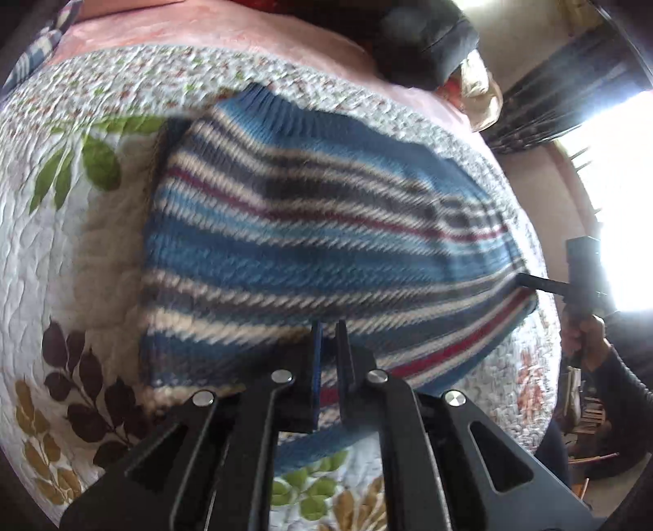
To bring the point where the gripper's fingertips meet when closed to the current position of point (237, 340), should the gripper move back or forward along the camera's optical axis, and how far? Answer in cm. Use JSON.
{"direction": "back", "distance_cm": 3.1}

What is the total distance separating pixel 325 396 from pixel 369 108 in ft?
1.232

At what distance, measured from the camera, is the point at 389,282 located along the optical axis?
0.153 m

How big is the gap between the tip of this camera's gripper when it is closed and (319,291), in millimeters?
23

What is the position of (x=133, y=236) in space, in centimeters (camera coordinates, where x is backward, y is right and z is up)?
(-11.3, -11.3, 1.9)

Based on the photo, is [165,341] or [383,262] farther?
[383,262]

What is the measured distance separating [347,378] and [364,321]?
0.192ft

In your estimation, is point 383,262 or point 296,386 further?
point 383,262

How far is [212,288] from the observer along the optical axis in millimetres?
102

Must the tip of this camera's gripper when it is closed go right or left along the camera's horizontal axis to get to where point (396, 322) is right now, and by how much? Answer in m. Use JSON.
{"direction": "right", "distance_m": 0.042}

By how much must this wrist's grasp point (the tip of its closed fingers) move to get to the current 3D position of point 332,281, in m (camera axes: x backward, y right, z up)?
(-0.004, 0.002, 0.028)

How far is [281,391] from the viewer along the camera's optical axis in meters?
0.071

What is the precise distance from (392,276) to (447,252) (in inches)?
3.10

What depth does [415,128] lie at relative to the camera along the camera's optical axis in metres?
0.374

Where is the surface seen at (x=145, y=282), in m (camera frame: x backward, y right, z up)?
(-0.083, -0.075, -0.006)

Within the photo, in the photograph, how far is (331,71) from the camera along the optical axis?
327 mm

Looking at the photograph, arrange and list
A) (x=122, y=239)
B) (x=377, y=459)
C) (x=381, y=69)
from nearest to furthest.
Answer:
1. (x=122, y=239)
2. (x=377, y=459)
3. (x=381, y=69)

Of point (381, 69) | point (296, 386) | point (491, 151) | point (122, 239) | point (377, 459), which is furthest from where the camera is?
point (491, 151)

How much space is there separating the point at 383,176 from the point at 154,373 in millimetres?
198

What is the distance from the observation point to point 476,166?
1.547ft

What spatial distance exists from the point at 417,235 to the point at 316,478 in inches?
7.16

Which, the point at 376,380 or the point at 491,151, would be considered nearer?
the point at 376,380

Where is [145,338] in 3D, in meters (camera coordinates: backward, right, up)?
(-0.077, -0.072, -0.027)

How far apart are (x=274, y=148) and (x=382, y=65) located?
41.7 cm

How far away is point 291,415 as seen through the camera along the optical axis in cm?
6.7

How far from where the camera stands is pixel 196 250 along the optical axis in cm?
10.2

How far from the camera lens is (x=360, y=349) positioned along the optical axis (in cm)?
10.0
